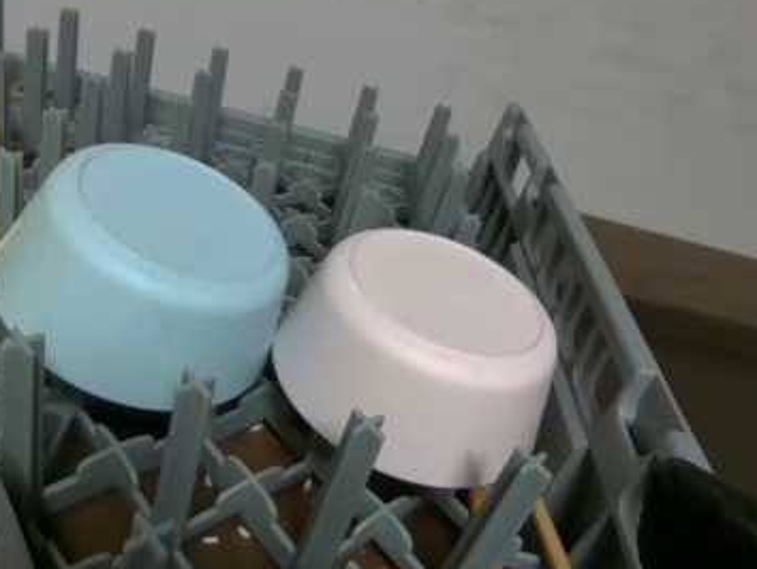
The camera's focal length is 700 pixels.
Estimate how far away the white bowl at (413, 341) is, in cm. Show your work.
Real size: about 10.1 cm
Edges: (307, 288), (538, 427)
Size in pixels = sqrt((538 - 307)^2 + (427 - 288)^2) = 270 px
Distance from the camera = focal length * real size / size in pixels = 700 * 10.1 / 270 = 26.2 cm
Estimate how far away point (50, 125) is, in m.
0.337
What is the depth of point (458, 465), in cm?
24.9
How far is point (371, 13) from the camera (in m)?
0.556
